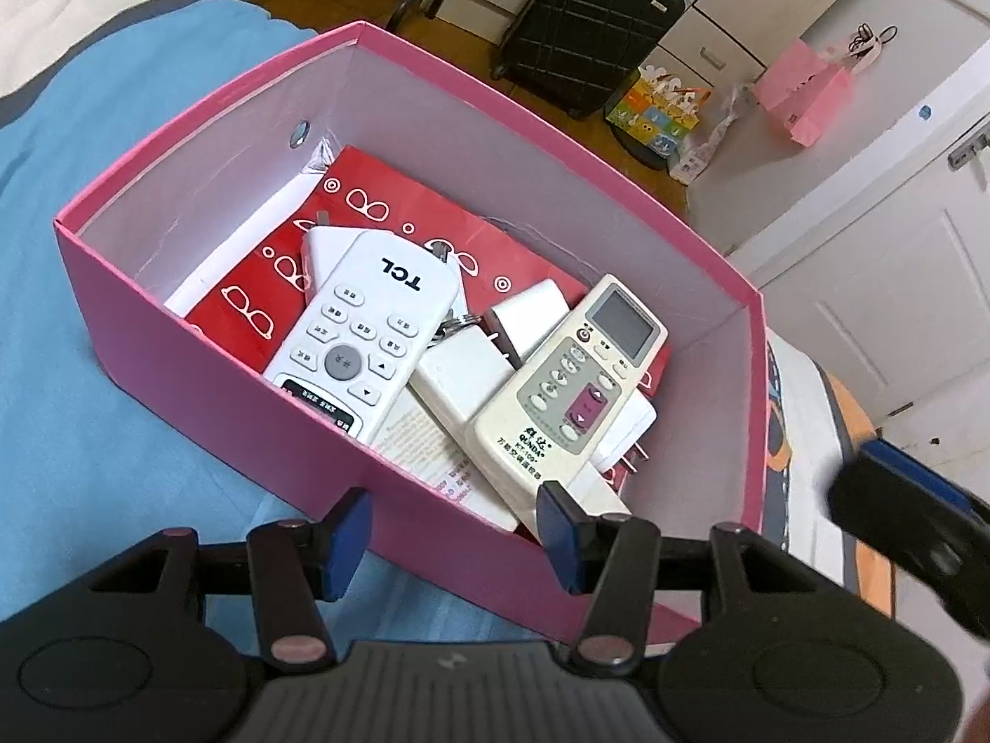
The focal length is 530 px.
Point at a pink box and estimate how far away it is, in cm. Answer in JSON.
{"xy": [147, 222], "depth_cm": 18.7}
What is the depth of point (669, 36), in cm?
126.4
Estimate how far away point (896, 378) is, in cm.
125.7
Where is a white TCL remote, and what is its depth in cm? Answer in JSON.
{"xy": [354, 349], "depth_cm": 22.9}
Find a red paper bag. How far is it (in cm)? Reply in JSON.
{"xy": [249, 314], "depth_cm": 23.3}
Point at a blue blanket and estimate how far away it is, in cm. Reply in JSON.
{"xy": [19, 469], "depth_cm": 17.4}
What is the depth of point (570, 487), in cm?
24.3
